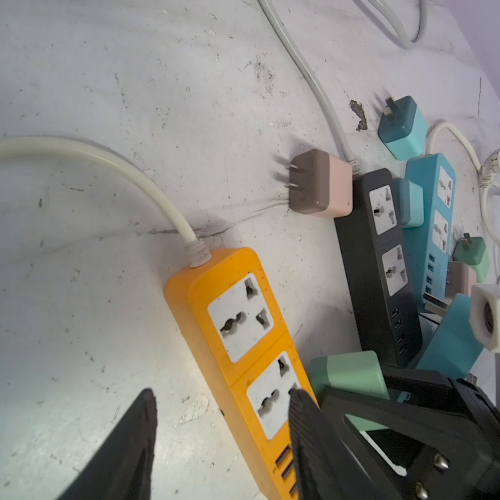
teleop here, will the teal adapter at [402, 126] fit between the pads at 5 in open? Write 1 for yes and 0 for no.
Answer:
1
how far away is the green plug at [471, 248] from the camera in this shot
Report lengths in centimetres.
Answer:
36.9 cm or so.
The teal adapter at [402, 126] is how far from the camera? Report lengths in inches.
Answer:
Close to 10.8 in.
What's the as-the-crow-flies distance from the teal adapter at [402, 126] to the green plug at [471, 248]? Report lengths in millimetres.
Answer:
About 211 mm apart.
